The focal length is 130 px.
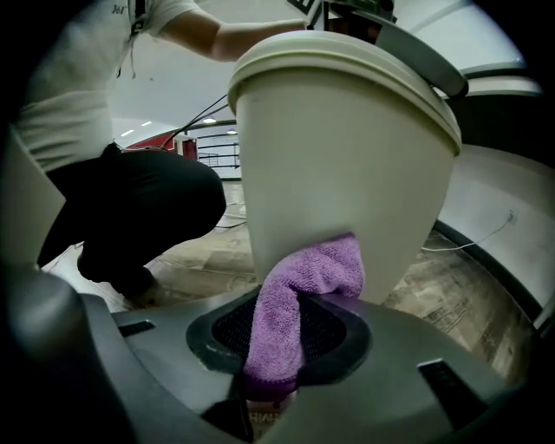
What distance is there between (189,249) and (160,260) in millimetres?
121

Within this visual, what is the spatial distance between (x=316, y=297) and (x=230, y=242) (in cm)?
50.4

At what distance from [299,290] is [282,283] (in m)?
0.01

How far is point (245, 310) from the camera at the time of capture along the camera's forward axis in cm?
7.5

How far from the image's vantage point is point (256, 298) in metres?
0.09

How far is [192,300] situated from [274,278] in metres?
0.34

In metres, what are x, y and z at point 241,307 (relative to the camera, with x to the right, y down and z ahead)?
(-0.024, 0.053, 0.071)

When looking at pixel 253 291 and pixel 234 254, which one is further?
pixel 234 254

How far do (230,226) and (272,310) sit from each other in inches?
24.46

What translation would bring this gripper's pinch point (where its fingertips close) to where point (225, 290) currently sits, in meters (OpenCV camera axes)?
(-0.140, 0.131, 0.208)

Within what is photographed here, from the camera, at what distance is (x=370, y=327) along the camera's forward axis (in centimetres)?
4.3

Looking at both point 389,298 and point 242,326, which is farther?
point 389,298

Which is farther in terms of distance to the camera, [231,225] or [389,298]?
[231,225]

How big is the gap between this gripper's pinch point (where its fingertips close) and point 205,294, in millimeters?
306

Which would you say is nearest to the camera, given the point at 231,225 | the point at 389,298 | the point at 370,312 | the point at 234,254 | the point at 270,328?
the point at 370,312

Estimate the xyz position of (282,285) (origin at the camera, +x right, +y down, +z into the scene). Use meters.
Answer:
(0.002, 0.043, 0.084)

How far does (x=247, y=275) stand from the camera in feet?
1.23

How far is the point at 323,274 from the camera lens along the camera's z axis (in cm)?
8.6

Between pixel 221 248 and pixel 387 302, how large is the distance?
0.59 m

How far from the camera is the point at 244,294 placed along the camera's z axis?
0.285ft

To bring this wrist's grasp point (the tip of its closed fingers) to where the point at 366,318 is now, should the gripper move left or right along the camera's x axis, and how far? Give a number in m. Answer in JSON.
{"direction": "right", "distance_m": 0.051}

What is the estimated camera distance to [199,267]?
1.254 ft

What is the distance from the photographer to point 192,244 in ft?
1.60

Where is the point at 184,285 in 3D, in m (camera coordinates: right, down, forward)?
(-0.278, 0.184, 0.310)

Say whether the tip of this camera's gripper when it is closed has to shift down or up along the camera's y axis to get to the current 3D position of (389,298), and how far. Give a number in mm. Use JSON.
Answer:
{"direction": "down", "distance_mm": 168}

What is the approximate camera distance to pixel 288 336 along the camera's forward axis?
0.247 feet

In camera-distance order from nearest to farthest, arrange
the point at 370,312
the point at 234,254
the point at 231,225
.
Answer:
the point at 370,312
the point at 234,254
the point at 231,225
